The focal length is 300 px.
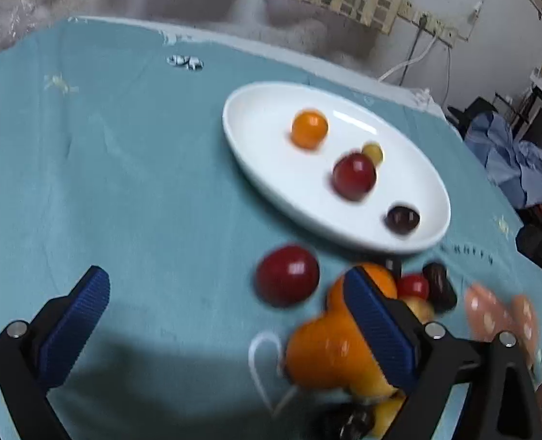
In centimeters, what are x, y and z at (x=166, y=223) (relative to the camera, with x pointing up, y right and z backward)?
(-0.3, -7.0, -19.3)

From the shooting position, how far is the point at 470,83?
1.095 metres

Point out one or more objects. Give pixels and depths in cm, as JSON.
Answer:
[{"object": "teal tablecloth", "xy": [109, 186], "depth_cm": 19.2}, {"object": "large orange", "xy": [327, 352], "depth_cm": 13.3}, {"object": "big red plum", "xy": [287, 275], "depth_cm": 16.7}]

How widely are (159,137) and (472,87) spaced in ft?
4.968

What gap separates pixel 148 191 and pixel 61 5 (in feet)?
3.666

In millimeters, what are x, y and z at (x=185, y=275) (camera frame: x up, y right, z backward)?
(-34, -51, -174)

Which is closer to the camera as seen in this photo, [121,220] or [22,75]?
[121,220]

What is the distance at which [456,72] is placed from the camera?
1060 mm

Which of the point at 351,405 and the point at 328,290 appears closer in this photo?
the point at 351,405

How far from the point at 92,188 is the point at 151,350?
0.122 metres

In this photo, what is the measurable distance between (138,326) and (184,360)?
3.1 cm

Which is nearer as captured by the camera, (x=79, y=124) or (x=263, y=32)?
(x=79, y=124)

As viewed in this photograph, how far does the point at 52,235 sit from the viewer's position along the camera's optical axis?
149 mm

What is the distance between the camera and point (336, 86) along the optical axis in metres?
0.494

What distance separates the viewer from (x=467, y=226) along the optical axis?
32.1 cm

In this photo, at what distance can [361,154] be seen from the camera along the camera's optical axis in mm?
253

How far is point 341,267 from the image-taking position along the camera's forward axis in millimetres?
221

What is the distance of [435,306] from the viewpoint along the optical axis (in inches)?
7.99
